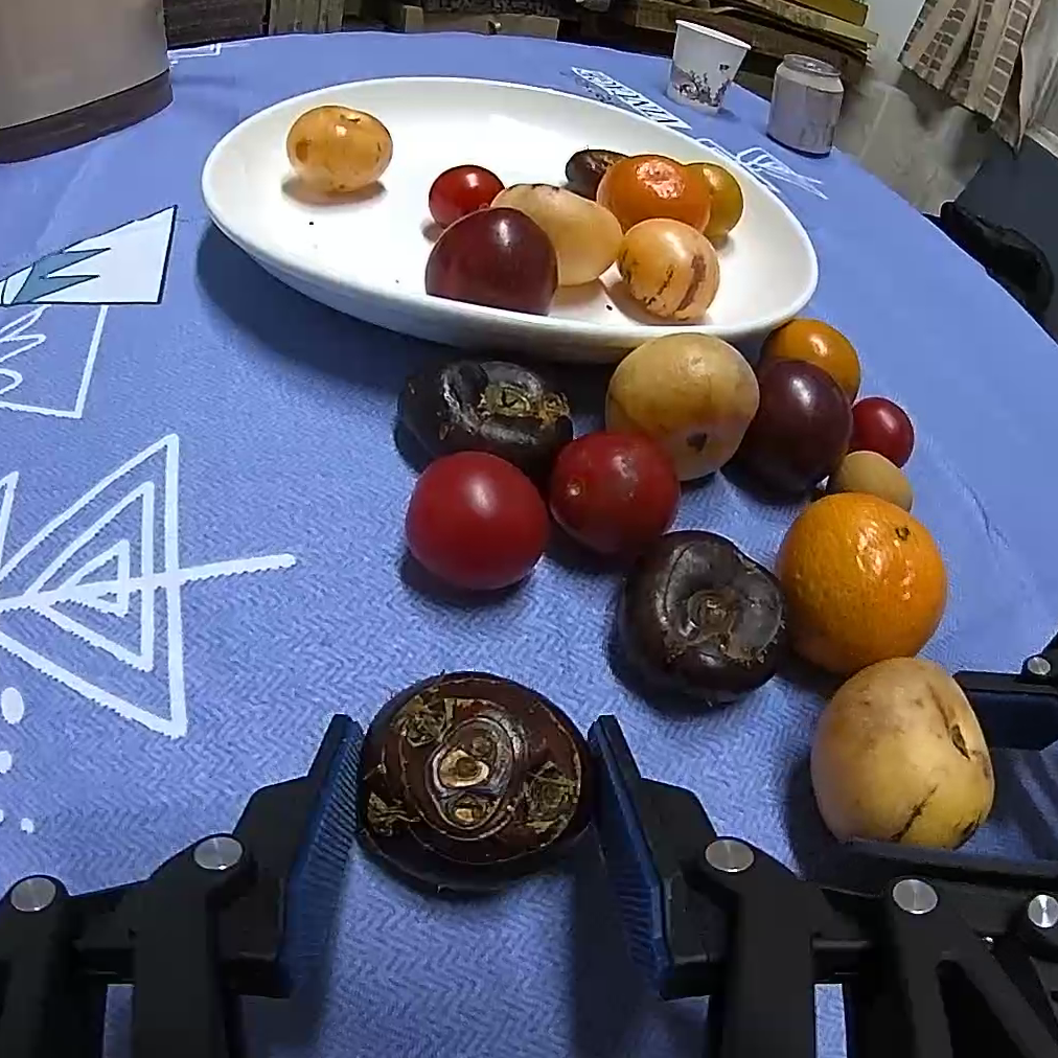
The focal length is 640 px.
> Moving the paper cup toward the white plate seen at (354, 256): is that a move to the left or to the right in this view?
left
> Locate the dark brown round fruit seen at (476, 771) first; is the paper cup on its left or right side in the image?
right
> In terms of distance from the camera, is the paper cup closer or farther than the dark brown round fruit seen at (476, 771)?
farther
